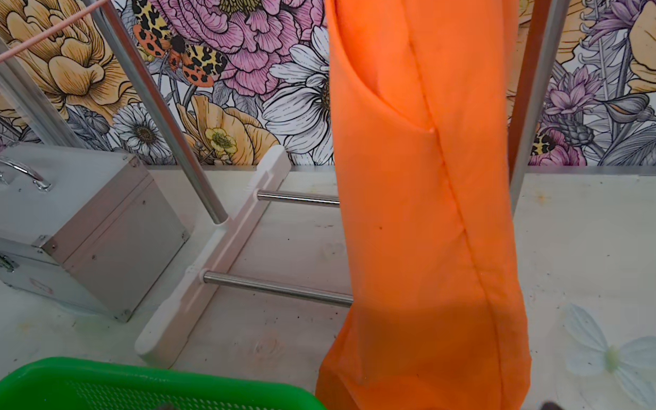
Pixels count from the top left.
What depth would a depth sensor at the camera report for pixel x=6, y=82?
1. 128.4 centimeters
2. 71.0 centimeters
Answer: 2
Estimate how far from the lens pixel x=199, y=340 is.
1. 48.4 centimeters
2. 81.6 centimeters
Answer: 1
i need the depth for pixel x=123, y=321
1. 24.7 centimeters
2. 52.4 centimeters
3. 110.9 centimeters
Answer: 2
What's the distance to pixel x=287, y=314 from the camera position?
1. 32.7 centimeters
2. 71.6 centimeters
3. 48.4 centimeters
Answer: 3
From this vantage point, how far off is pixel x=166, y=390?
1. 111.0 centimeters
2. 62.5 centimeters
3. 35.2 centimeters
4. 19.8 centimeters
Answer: 3
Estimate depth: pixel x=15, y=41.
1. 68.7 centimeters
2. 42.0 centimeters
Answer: 1
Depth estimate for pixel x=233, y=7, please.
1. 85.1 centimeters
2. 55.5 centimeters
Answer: 2
